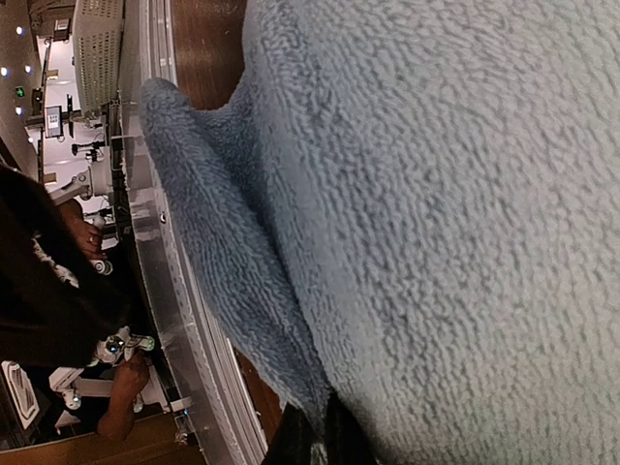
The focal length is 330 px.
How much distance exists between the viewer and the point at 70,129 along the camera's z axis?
98.60 inches

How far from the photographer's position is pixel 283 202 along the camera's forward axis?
2.98 inches

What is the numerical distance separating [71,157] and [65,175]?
0.626ft

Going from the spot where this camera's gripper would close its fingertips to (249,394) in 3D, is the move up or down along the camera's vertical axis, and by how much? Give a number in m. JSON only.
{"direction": "down", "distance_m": 0.042}

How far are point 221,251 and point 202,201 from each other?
0.01m

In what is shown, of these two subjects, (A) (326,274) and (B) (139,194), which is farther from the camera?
(B) (139,194)

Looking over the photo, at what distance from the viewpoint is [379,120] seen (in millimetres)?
50

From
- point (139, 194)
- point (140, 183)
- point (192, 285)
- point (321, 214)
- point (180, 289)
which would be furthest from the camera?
point (139, 194)

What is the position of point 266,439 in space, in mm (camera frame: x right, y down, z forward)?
(-30, 129, 173)

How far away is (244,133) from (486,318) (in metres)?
0.08

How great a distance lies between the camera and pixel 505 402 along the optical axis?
0.129ft

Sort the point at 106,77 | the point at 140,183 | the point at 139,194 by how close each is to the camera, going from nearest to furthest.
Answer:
the point at 140,183 → the point at 139,194 → the point at 106,77

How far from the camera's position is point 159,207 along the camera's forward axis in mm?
278

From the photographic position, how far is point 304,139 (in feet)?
0.20

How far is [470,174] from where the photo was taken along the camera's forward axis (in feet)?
0.13

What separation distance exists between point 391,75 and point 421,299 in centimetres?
3.5

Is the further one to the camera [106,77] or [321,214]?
[106,77]

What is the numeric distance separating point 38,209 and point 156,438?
2.60 metres

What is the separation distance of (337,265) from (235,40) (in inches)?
4.05

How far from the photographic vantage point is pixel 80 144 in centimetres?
262.6

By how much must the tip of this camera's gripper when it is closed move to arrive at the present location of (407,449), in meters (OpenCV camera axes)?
(0.018, -0.008, -0.035)

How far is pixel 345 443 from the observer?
0.210 ft

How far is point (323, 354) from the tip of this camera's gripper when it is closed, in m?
0.03

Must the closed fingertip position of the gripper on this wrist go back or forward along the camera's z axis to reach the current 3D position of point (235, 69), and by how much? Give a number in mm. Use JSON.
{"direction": "forward", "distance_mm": 24}

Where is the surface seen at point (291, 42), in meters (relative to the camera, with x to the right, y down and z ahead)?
(-0.005, -0.037, 0.057)

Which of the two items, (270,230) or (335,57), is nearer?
(335,57)

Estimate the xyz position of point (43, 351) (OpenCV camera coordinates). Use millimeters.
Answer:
(-76, 34, 66)
